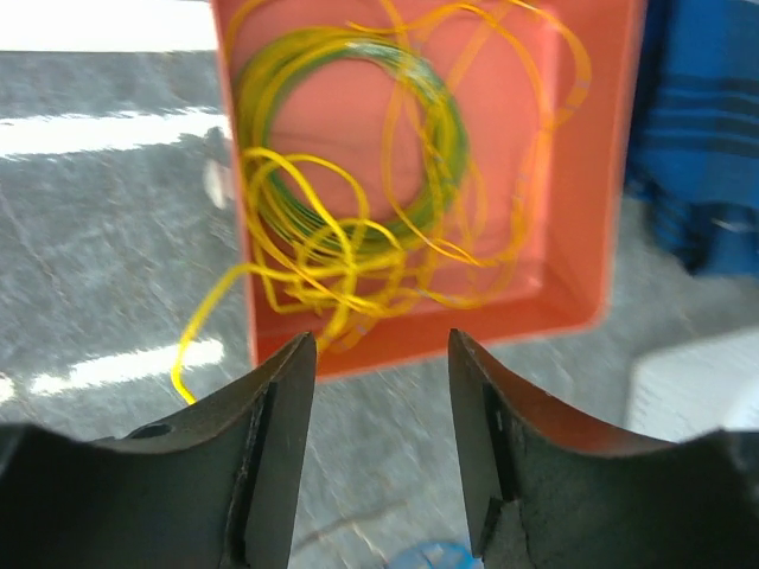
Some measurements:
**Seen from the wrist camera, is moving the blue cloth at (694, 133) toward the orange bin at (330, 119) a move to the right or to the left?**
left

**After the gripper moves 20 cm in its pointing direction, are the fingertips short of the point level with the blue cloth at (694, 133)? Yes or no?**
no

